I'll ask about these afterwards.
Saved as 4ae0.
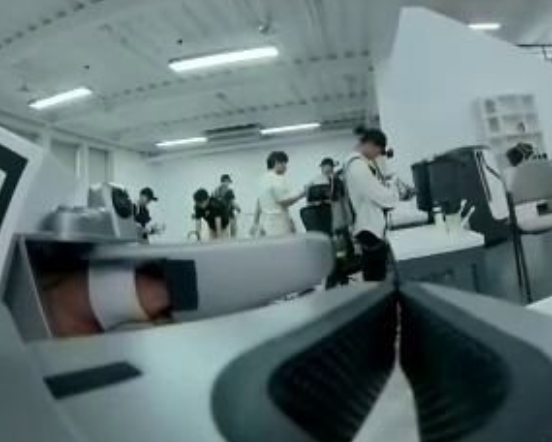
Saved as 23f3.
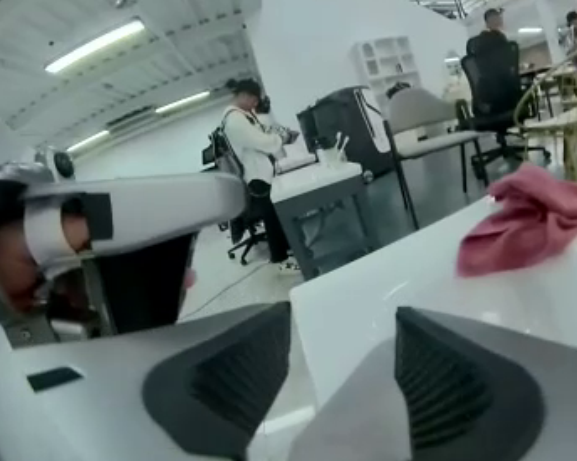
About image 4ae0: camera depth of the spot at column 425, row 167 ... 9.2 ft
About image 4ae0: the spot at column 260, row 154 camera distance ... 17.6 ft
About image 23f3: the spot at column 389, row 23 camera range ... 9.7 ft
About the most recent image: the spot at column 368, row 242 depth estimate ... 3.6 ft
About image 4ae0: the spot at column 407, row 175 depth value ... 9.7 ft
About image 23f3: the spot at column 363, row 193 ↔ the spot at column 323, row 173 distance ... 0.7 ft
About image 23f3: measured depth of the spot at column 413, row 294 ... 0.8 ft
